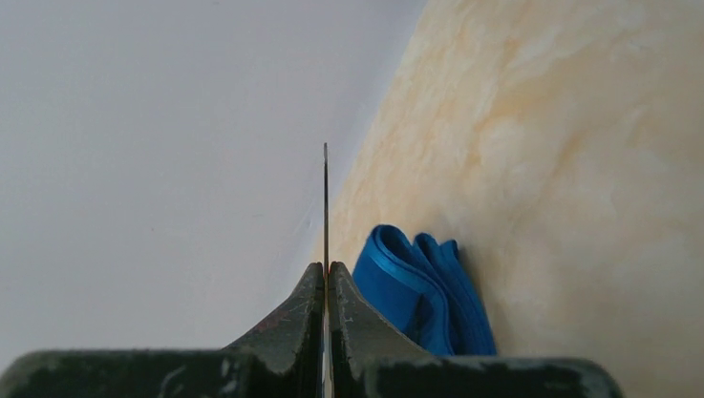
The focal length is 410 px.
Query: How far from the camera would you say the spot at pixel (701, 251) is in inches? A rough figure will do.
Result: 4 inches.
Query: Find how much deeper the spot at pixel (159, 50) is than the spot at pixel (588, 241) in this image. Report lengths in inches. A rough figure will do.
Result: 8 inches.
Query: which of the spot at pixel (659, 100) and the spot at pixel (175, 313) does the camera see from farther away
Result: The spot at pixel (175, 313).
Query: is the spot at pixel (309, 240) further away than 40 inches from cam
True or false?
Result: False.
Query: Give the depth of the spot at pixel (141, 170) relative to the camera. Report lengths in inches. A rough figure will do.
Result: 16 inches.
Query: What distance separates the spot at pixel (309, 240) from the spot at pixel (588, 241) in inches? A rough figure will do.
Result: 14 inches.
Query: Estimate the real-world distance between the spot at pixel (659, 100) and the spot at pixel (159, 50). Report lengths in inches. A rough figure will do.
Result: 13 inches.
